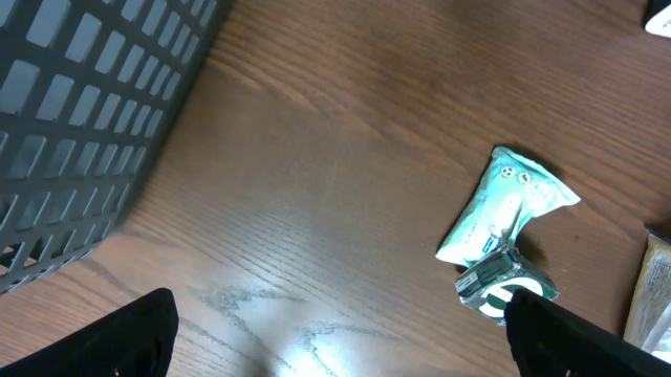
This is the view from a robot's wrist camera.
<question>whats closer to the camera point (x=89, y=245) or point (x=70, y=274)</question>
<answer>Point (x=89, y=245).</answer>
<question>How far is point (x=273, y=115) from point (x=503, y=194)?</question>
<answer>About 9.2 in.</answer>
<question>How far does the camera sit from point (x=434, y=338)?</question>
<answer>About 13.6 in.</answer>
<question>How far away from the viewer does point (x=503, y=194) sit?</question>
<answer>About 12.3 in.</answer>
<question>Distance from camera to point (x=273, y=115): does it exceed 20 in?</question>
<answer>No.</answer>
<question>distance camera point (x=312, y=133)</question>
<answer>About 13.4 in.</answer>
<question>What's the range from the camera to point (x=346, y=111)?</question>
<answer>About 13.3 in.</answer>
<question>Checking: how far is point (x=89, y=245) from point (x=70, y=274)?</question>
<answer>About 3.4 in.</answer>
